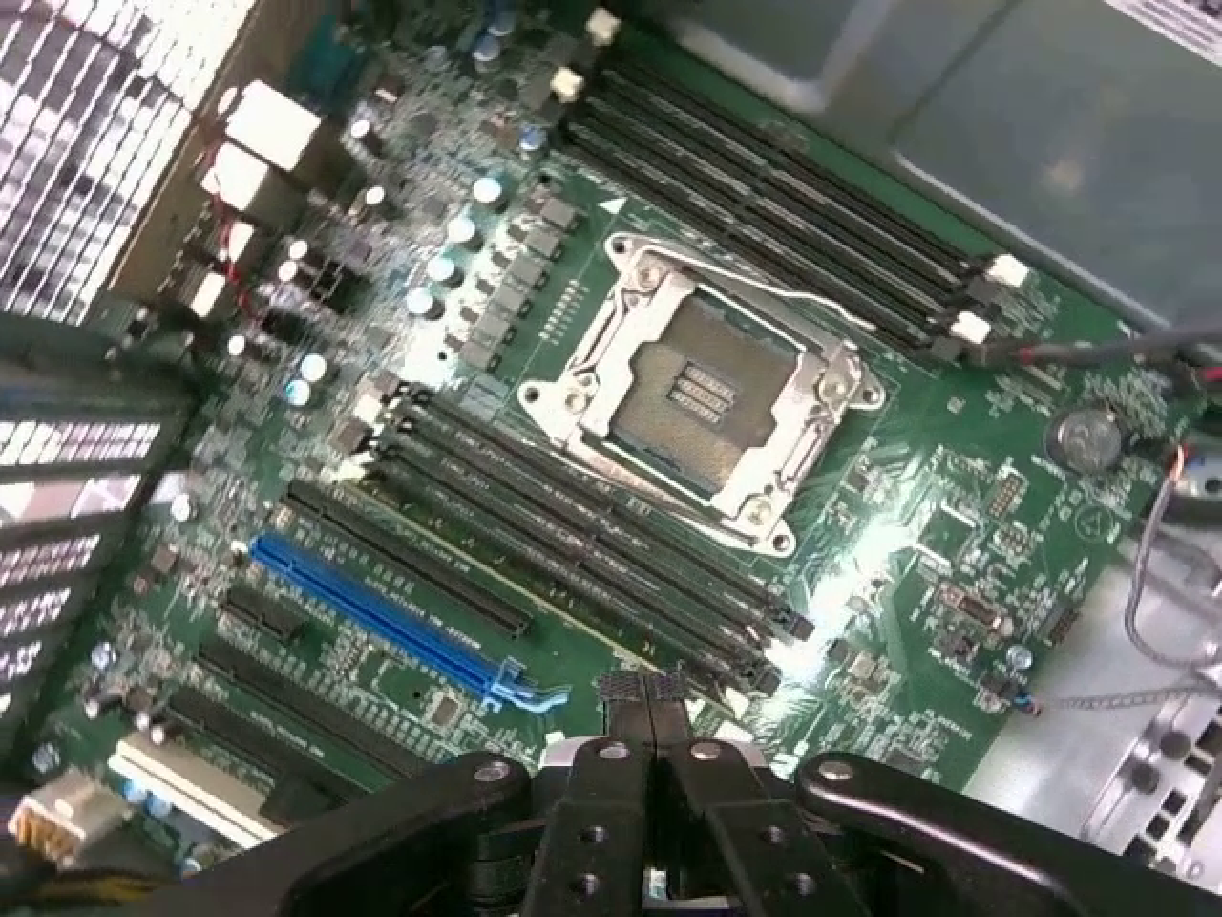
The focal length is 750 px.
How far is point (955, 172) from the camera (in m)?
0.225
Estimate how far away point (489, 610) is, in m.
0.242
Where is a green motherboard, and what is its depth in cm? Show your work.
Position in the image: (944, 558)
Edges: (275, 352), (988, 746)
Apparent size = sqrt((988 - 275)^2 + (746 - 352)^2) = 815 px
True size ≈ 27.3 cm
Distance = focal length * true size / apparent size = 750 * 27.3 / 815 = 25.1 cm
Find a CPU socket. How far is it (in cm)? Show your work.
Position in the image: (701, 392)
Edges: (595, 320), (820, 453)
Apparent size = sqrt((820 - 595)^2 + (453 - 320)^2) = 261 px
True size ≈ 8.4 cm
Distance = focal length * true size / apparent size = 750 * 8.4 / 261 = 24.1 cm
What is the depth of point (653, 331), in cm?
24.0
